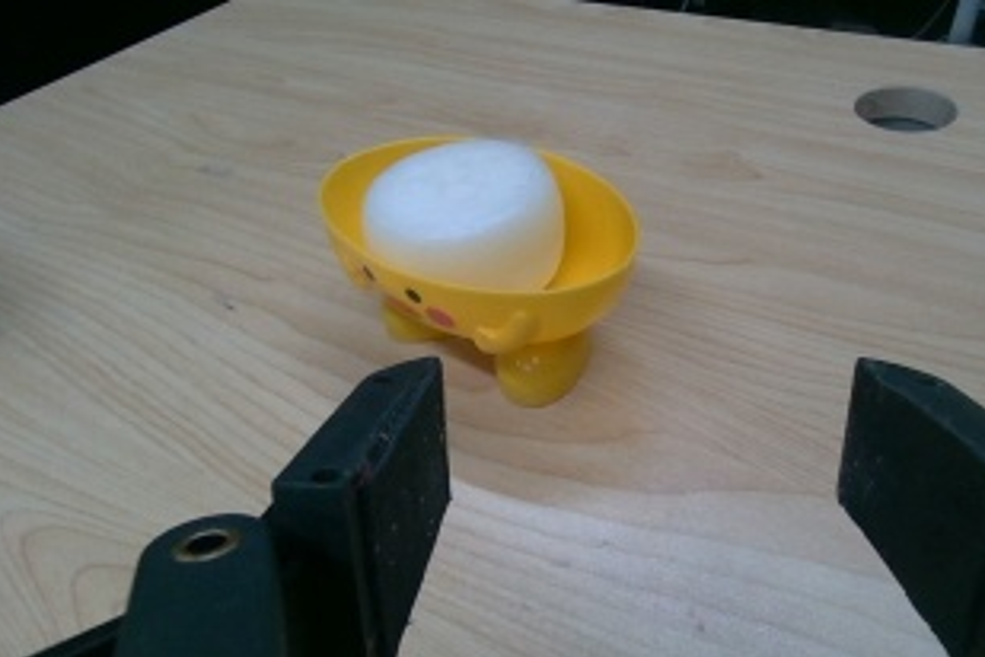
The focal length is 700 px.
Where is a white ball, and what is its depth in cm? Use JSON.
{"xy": [463, 218], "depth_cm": 21.2}
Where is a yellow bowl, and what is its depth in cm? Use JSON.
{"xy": [527, 326], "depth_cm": 20.4}
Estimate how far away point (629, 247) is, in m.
0.213
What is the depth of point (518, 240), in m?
0.215
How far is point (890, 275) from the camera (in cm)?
26.8
